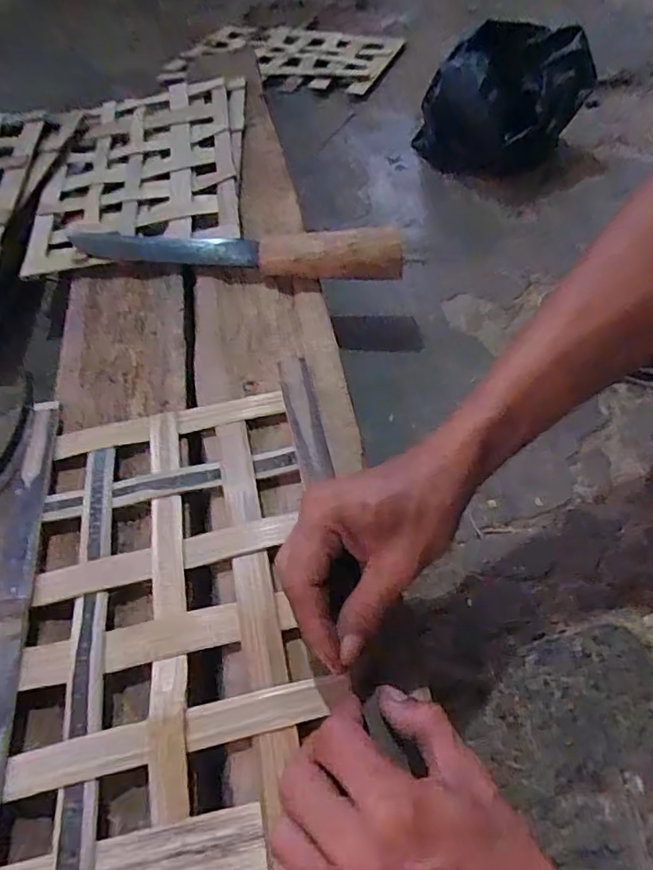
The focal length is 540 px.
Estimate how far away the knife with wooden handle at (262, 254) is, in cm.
51.3
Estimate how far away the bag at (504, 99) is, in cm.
66.4
